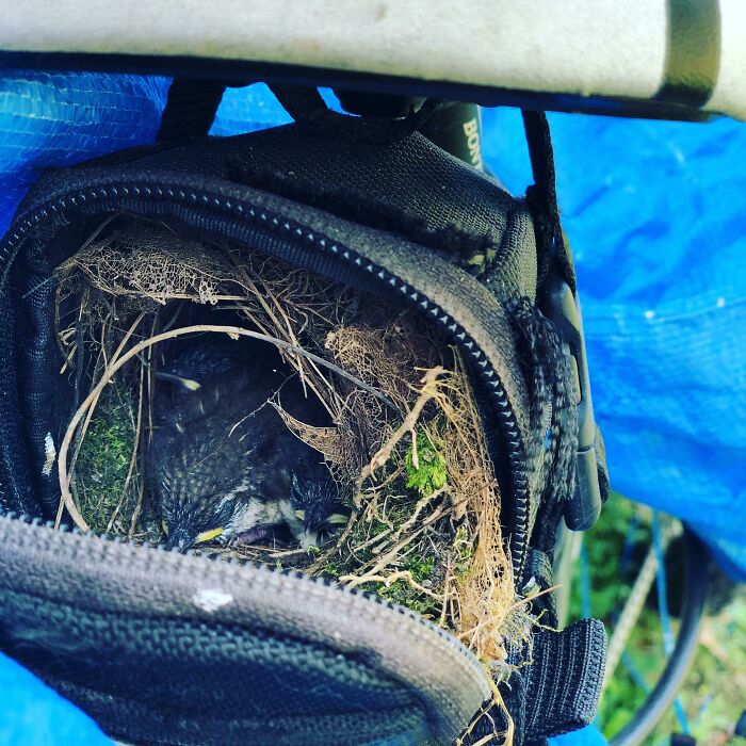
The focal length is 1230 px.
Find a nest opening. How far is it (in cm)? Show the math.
Pixel: (337, 368)
Opposite edges: (59, 269), (532, 620)
Size in the image = √((532 - 59)² + (620 - 269)²) = 589 px
True size ≈ 13.6 cm
Distance = focal length × true size / size in the image = 1230 × 13.6 / 589 = 28.4 cm
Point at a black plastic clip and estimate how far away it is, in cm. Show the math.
Pixel: (586, 422)
Opposite edges: (558, 269), (590, 526)
Size in the image = √((590 - 558)² + (526 - 269)²) = 259 px
True size ≈ 6.6 cm
Distance = focal length × true size / size in the image = 1230 × 6.6 / 259 = 31.3 cm
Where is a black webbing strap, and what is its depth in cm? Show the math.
Pixel: (545, 197)
Opposite edges: (532, 112), (572, 291)
Size in the image = √((572 - 532)² + (291 - 112)²) = 183 px
True size ≈ 4.5 cm
Distance = focal length × true size / size in the image = 1230 × 4.5 / 183 = 30.2 cm
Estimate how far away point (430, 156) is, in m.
0.296
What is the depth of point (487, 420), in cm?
27.2
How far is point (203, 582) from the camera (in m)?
0.230
